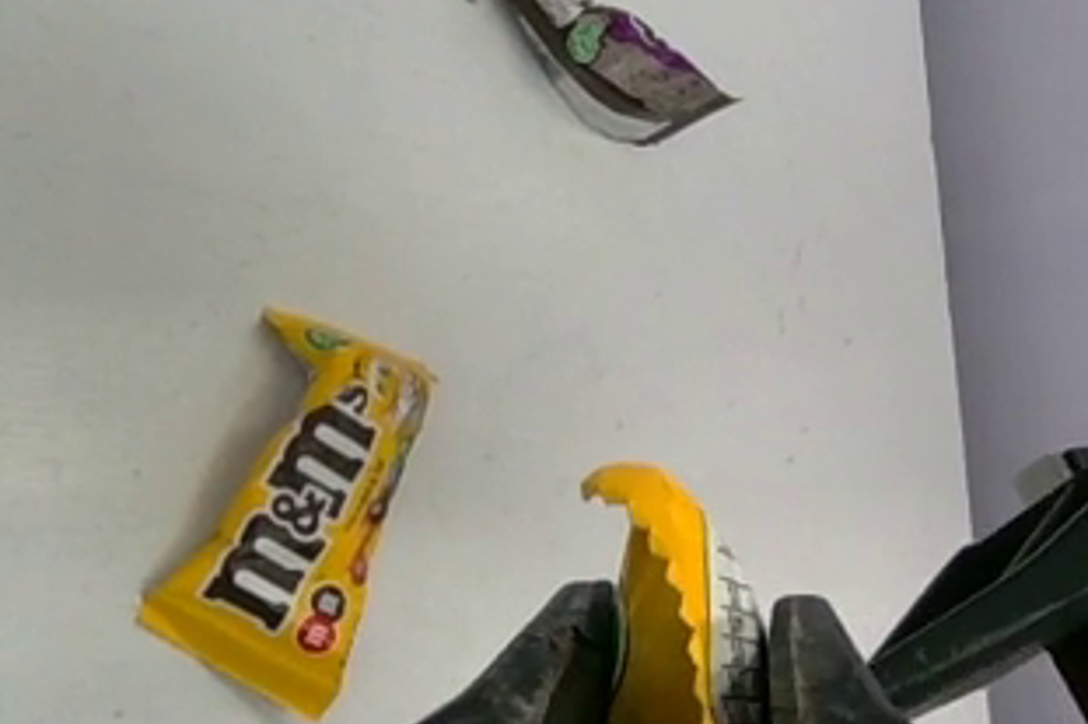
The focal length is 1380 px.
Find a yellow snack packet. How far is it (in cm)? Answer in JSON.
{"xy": [264, 603], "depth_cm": 41.3}
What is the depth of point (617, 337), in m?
0.59
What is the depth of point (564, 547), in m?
0.55
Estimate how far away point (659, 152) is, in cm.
62.4
